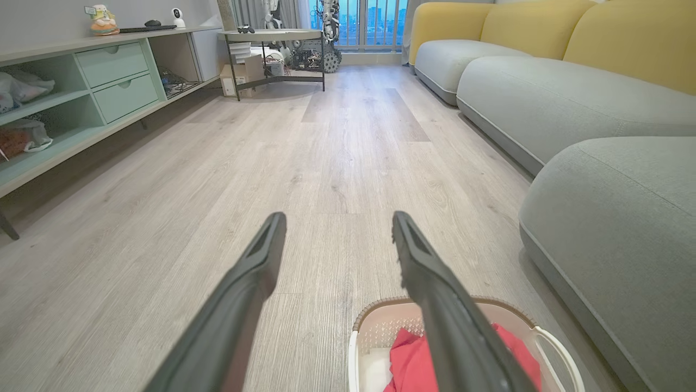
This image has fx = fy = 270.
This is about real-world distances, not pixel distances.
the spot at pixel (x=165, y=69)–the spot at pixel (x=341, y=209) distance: 1.81 meters
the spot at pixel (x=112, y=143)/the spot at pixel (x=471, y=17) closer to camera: the spot at pixel (x=112, y=143)
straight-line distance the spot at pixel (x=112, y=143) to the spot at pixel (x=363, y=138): 1.42 meters
